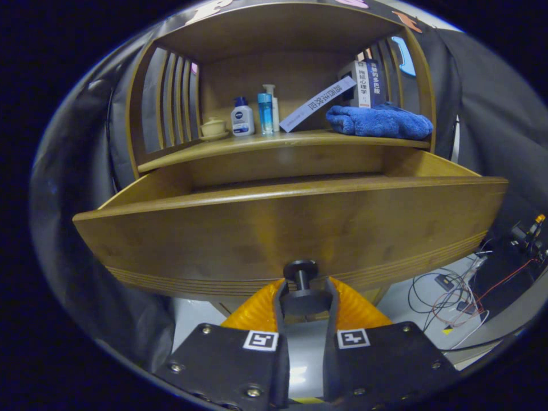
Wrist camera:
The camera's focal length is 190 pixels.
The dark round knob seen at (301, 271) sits 0.13 metres from the camera.
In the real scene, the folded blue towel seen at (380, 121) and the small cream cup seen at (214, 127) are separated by 0.43 metres, point to point.
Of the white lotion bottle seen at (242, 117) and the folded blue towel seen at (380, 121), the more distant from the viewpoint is the white lotion bottle.
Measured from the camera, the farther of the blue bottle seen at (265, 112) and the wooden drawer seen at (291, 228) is the blue bottle.
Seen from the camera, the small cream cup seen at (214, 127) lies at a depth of 0.47 metres.
